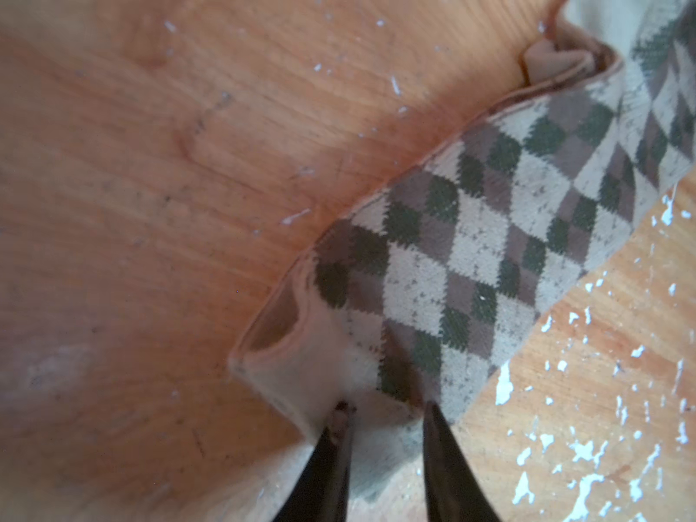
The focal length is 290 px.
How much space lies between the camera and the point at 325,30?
0.087 m

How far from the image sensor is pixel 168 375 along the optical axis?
8.7cm

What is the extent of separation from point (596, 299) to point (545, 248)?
0.216 ft

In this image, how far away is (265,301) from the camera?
91 millimetres

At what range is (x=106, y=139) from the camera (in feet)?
0.253

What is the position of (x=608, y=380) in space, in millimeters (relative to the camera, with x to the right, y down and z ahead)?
(142, 61, 145)

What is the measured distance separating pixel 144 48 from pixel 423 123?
0.262 ft

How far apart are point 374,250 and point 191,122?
0.058 metres

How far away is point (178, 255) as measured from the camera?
0.084 metres

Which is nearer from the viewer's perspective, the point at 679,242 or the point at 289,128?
the point at 289,128

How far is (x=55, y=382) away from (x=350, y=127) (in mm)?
98

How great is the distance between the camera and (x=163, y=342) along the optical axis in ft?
0.280

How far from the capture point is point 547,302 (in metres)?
0.110

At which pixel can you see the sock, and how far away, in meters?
(478, 235), 0.093 meters

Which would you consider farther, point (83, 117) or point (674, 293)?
point (674, 293)

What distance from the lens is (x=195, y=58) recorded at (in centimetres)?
8.0

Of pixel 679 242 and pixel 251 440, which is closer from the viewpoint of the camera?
pixel 251 440

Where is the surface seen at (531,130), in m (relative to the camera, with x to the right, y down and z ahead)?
(0.062, -0.041, 0.091)
